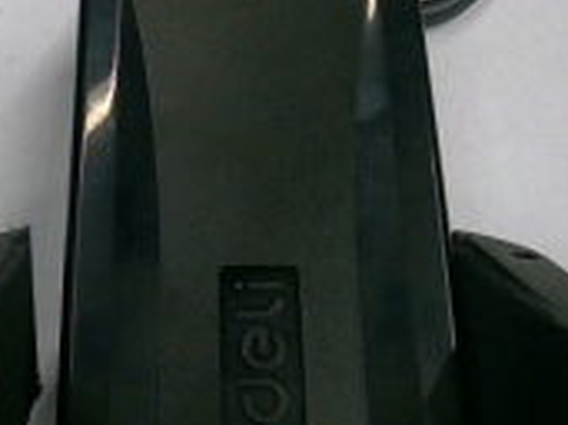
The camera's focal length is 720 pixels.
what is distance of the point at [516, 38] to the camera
Looks like 143 mm.
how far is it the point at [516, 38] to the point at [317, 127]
69 mm or so.
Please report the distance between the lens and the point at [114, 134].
It's about 86 mm away.
